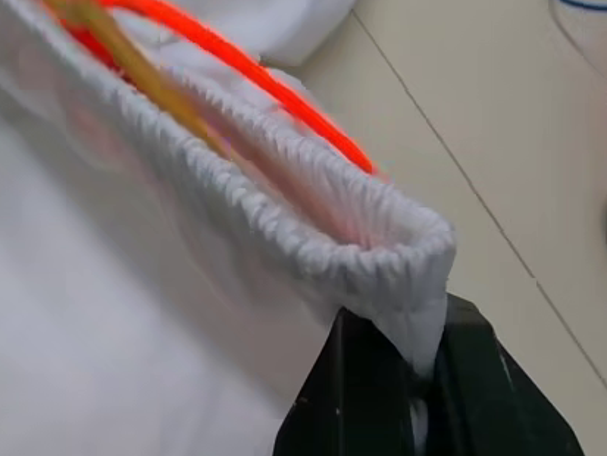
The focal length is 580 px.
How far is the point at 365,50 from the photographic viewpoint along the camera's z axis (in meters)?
0.341

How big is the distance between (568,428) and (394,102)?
0.289m

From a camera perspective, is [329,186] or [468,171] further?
[468,171]

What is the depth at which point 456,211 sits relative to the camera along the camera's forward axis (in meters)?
0.326

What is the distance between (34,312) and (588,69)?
42.5cm

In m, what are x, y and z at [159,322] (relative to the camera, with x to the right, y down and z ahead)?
(-0.048, 0.032, 0.195)

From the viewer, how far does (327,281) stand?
7.0cm

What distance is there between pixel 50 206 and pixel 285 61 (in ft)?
0.454

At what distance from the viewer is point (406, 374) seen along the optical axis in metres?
0.066

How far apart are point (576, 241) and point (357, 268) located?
13.23 inches

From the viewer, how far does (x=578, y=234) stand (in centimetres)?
36.0

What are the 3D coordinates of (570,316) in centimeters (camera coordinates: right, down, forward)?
(15.8, 5.2, 32.8)

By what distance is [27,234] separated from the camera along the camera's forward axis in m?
0.207

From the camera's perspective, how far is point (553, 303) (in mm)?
327

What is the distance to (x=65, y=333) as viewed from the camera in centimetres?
19.3

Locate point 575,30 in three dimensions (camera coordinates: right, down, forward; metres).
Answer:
(0.219, -0.159, 0.456)

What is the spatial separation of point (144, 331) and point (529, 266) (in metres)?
0.232

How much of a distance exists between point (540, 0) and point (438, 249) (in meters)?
0.462

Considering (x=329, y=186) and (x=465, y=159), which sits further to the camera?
(x=465, y=159)

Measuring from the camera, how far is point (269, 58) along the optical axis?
11.11 inches
